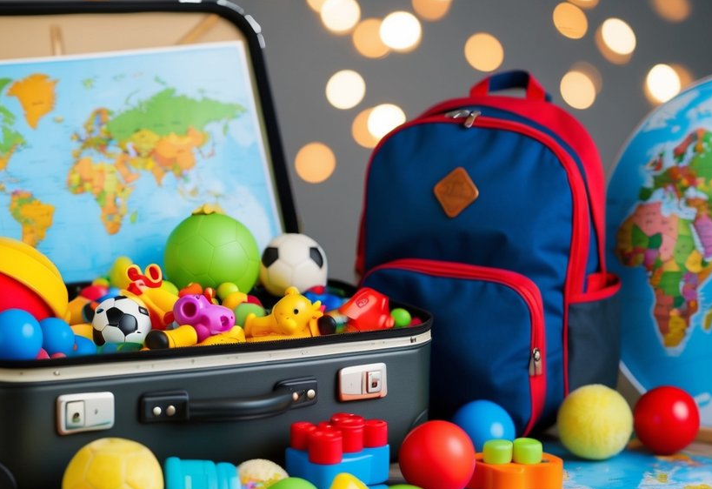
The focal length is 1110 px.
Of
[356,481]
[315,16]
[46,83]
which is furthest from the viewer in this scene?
[315,16]

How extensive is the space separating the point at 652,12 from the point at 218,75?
3.56 feet

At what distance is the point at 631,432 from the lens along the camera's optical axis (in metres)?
1.43

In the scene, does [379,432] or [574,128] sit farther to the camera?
[574,128]

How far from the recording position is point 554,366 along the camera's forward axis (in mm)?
1449

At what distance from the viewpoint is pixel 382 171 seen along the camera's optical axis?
159cm

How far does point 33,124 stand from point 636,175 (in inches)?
35.5

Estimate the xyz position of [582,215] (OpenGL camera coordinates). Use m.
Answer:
(0.29, 0.04, -1.46)

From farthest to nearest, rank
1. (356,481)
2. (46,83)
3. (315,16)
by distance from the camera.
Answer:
1. (315,16)
2. (46,83)
3. (356,481)

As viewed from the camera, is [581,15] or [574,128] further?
[581,15]

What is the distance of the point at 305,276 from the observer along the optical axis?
159 cm

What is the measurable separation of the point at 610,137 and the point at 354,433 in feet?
4.78

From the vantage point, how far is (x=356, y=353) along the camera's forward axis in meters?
1.29

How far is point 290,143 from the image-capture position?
249 centimetres

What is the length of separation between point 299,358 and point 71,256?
21.4 inches

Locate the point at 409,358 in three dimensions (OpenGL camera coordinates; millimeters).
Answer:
(63, -137, -1329)

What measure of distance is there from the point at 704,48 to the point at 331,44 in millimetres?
805

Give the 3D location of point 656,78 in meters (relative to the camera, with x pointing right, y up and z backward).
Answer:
(0.65, 0.36, -2.45)

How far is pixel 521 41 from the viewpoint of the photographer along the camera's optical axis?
244cm

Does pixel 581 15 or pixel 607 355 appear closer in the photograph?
pixel 607 355

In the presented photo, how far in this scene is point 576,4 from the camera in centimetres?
243

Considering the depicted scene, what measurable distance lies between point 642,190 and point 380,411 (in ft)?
1.90

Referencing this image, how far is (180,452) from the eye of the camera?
1.18 metres
